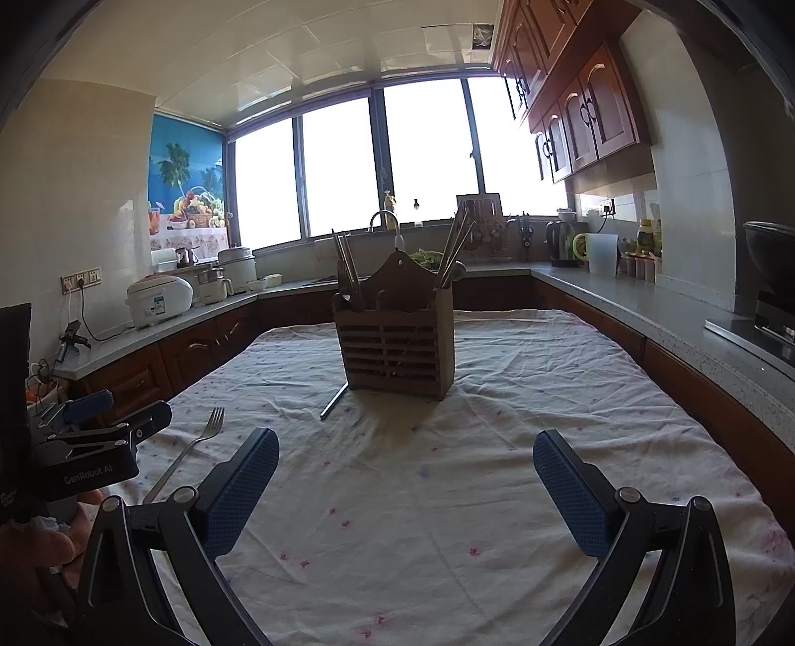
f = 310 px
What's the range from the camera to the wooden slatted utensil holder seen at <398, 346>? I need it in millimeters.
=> Its depth is about 383 millimeters.
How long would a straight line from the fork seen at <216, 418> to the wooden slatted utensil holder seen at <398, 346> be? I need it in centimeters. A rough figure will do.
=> About 27 centimeters, straight-line.
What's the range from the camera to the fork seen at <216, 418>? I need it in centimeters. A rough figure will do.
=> 36 centimeters, roughly.
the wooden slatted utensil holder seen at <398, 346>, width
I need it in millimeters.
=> Roughly 156 millimeters.
